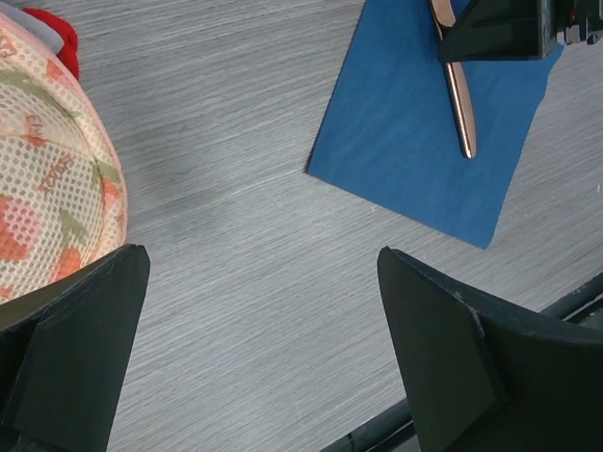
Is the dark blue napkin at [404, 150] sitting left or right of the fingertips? For the dark blue napkin at [404, 150], it's right.
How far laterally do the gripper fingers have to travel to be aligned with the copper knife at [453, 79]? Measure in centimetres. For the copper knife at [453, 79]: 15.1cm to the right.
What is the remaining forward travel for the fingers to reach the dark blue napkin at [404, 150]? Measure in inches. Approx. 6.1in.
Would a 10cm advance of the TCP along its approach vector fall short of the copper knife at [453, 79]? Yep
